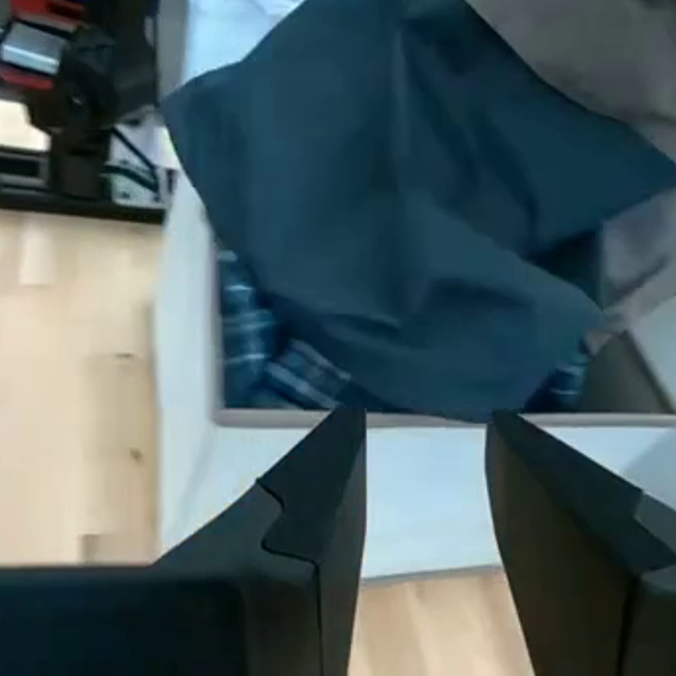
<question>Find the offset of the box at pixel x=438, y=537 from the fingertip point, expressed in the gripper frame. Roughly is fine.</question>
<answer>1 inch right, then 9 inches down, then 10 inches forward</answer>
